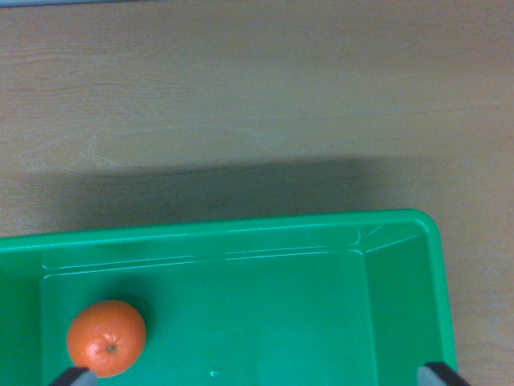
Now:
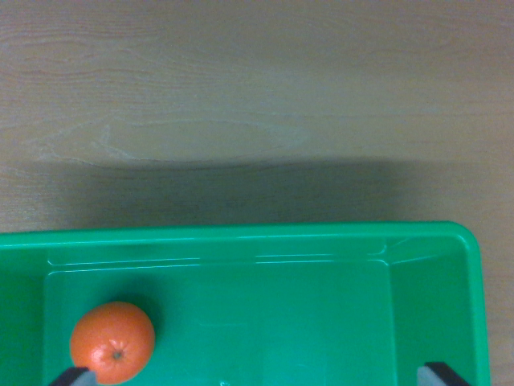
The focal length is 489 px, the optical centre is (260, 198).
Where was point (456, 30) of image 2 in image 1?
[417, 34]
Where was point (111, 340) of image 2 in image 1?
[104, 334]
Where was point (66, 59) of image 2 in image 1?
[52, 76]
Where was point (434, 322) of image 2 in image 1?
[404, 304]
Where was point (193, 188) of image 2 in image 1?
[178, 191]
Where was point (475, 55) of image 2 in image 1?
[436, 56]
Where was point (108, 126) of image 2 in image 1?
[94, 137]
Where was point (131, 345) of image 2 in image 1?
[123, 338]
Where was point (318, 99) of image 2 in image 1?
[291, 103]
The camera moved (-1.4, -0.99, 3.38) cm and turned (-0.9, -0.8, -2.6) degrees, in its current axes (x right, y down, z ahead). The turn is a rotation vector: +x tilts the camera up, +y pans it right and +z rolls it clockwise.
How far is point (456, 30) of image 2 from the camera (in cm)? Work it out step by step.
In image 1: (417, 34)
Lens distortion: small
With the camera's turn undone = (417, 34) rotated by (0.9, 0.8, 2.6) degrees = (433, 32)
Shift in x = 433 - 456 = -23 px
Pixels from centre = 433 - 260 = 173 px
Depth = (focal length * move right - pixels from centre * move ahead) / shift = (489 * (-1.4) - 173 * 3.38) / (-23) = (-684.6 - 584.74) / (-23) = -1269.34 / (-23) = 55.2 cm
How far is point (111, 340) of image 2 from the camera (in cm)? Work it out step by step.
In image 1: (104, 334)
Lens distortion: small
With the camera's turn undone = (104, 334) rotated by (0.9, 0.8, 2.6) degrees = (106, 318)
Shift in y = 318 - 340 = -22 px
Pixels from centre = 318 - 198 = 120 px
Depth = (focal length * move down - pixels from centre * move ahead) / shift = (489 * (-0.99) - 120 * 3.38) / (-22) = (-484.11 - 405.6) / (-22) = -889.71 / (-22) = 40.4 cm
